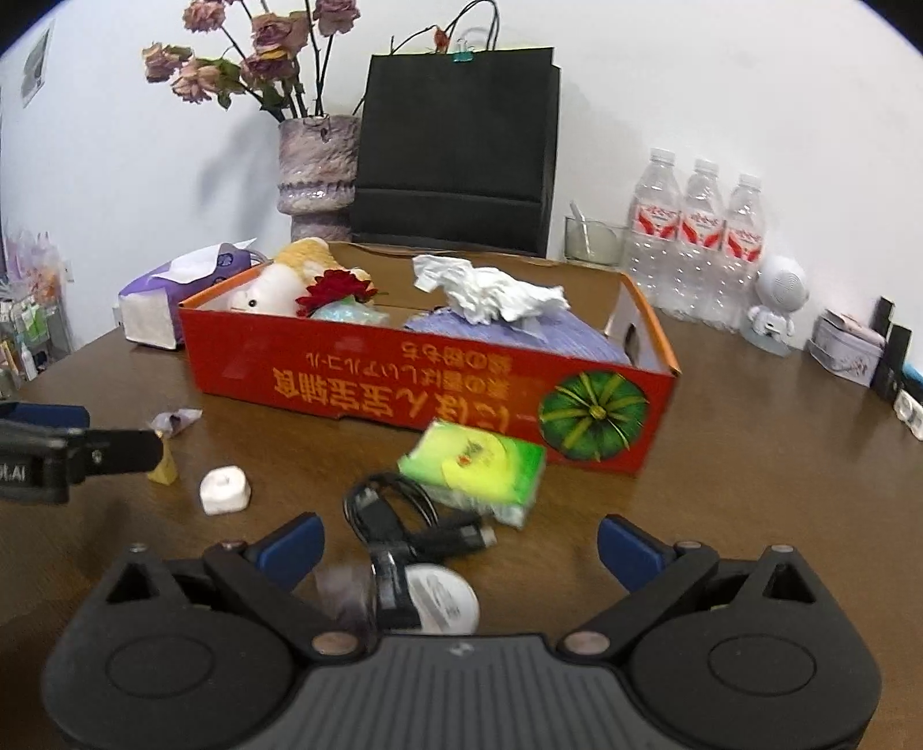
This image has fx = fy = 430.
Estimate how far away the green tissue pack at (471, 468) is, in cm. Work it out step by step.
Real span ≈ 6.6 cm
Endpoints: (413, 450), (537, 489)
Span in pixels = √((537 - 413)² + (489 - 450)²) = 130 px
Depth = focal length × real span / span in pixels = 430 × 6.6 / 130 = 21.8 cm
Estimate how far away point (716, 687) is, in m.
0.041
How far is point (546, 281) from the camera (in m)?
0.408
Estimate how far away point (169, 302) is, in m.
0.326
